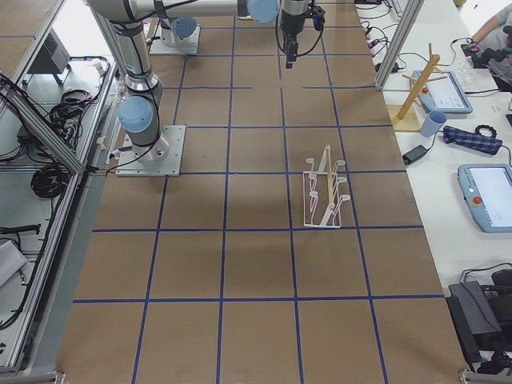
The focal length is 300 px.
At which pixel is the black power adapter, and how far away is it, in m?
(419, 150), 1.301 m
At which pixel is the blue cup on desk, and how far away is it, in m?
(435, 119), 1.305 m
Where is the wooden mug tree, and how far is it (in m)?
(404, 117), 1.400 m
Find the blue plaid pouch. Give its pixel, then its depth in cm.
(484, 139), 129.7 cm
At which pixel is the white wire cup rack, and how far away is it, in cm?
(322, 200), 111.4 cm
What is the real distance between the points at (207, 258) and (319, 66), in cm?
110.1
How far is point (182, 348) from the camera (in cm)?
88.1
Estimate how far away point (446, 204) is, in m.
1.187
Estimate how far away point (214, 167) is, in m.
1.192
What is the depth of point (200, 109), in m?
1.349
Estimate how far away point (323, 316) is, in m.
0.916
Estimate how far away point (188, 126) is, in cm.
129.7
